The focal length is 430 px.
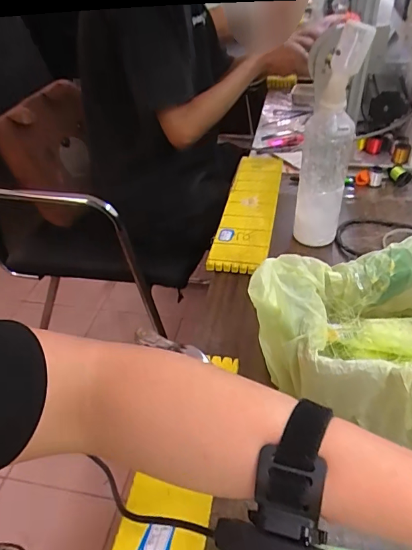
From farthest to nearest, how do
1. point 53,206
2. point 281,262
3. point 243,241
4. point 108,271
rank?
point 108,271 > point 53,206 > point 243,241 > point 281,262

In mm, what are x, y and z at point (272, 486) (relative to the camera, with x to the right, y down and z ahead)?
(36, 113, 228)

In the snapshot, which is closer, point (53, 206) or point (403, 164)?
point (403, 164)

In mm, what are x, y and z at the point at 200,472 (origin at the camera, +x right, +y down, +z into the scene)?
(-3, 120, 259)

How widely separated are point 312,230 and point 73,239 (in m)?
0.650

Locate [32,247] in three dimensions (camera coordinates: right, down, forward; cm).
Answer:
(-45.0, -7.1, 110.3)

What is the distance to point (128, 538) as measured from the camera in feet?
1.024

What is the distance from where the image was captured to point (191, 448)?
0.255 m

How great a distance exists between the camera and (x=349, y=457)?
0.225 metres

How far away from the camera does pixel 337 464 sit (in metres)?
0.224

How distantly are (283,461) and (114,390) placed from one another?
0.106 metres

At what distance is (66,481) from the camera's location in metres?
1.071

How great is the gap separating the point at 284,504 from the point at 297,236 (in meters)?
0.463

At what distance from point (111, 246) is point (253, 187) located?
1.401ft

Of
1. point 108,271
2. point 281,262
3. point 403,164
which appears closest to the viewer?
point 281,262

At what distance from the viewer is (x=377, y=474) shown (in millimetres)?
218

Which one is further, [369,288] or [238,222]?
[238,222]

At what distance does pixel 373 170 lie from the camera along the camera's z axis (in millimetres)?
764

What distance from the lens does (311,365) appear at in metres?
0.351

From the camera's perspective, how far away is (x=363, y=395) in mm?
344

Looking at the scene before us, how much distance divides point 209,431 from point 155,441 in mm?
40

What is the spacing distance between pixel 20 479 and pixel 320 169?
40.90 inches

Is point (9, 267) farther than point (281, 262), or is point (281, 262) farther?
point (9, 267)
